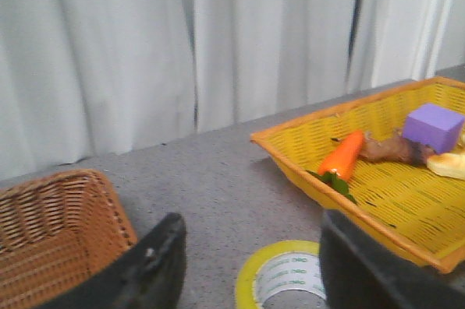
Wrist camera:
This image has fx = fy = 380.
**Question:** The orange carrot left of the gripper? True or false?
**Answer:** false

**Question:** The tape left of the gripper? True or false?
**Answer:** false

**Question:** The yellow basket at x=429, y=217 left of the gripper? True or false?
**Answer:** false

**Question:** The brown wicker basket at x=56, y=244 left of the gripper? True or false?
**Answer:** true

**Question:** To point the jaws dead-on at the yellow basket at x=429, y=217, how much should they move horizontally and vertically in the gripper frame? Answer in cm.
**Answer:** right: 21.6 cm and down: 16.7 cm

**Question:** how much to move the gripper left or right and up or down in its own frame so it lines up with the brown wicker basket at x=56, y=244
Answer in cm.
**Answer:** left: 20.3 cm and down: 17.2 cm

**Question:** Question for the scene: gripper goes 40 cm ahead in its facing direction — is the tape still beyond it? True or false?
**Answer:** false

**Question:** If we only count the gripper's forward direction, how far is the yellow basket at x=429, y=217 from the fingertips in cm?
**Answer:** approximately 29.9 cm

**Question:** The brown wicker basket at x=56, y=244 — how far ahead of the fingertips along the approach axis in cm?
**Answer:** approximately 25.8 cm

